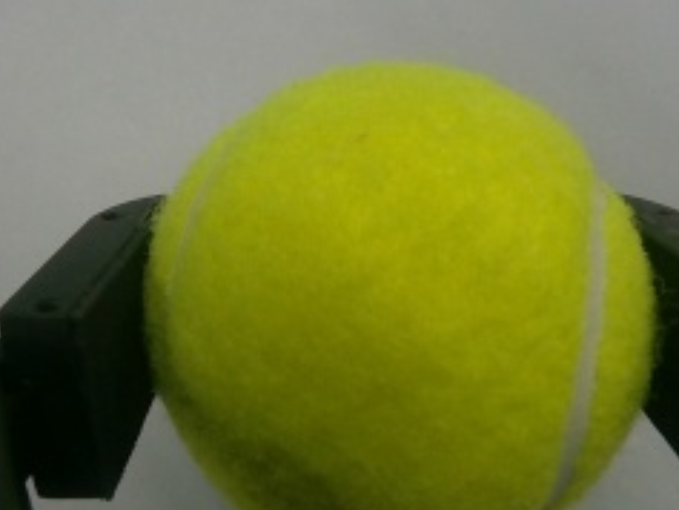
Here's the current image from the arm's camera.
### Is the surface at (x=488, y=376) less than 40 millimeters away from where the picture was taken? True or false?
false

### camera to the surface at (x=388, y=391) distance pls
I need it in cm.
6.6 centimeters

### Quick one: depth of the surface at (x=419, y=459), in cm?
6.7 centimeters

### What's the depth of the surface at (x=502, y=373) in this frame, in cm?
6.6 centimeters

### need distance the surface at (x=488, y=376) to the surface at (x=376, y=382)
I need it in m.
0.012 meters

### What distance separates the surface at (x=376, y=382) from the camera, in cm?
6.6 centimeters

